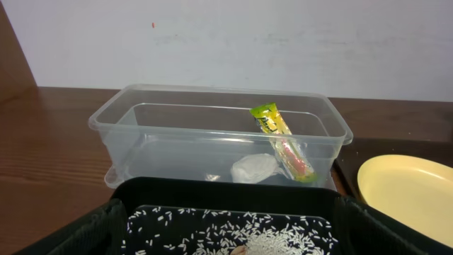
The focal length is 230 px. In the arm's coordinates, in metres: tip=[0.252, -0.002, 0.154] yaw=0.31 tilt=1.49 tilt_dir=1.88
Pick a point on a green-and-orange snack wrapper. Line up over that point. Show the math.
Green-and-orange snack wrapper: at (266, 113)
Where the gripper would land: below the picture
Offset right in the picture ≈ 0.061 m
Offset up in the picture ≈ 0.239 m
Picture right, in the arm's axes = (cos(yaw), sin(yaw)) = (cos(0.31), sin(0.31)) = (0.952, 0.305)
Picture up, in the arm's axes = (-sin(yaw), cos(yaw)) = (-0.305, 0.952)
Move = offset right × picture right + offset up × picture up = 0.061 × (0.952, 0.305) + 0.239 × (-0.305, 0.952) = (-0.015, 0.246) m
Target = tip + move = (0.252, -0.002) + (-0.015, 0.246) = (0.237, 0.244) m
Length of the move = √((-0.015)² + 0.246²) = 0.246 m
Lined up before the move (within 0.02 m)? 0.246 ≥ 0.02, so no
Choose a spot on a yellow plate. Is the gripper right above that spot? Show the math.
Yellow plate: at (405, 181)
Where the gripper would land: below the picture
Offset right in the picture ≈ 0.269 m
Offset up in the picture ≈ 0.183 m
Picture right, in the arm's axes = (cos(yaw), sin(yaw)) = (cos(0.31), sin(0.31)) = (0.952, 0.305)
Picture up, in the arm's axes = (-sin(yaw), cos(yaw)) = (-0.305, 0.952)
Move = offset right × picture right + offset up × picture up = 0.269 × (0.952, 0.305) + 0.183 × (-0.305, 0.952) = (0.200, 0.256) m
Target = tip + move = (0.252, -0.002) + (0.200, 0.256) = (0.452, 0.254) m
Length of the move = √(0.200² + 0.256²) = 0.325 m
Lined up (within 0.02 m)? 0.325 ≥ 0.02, so no
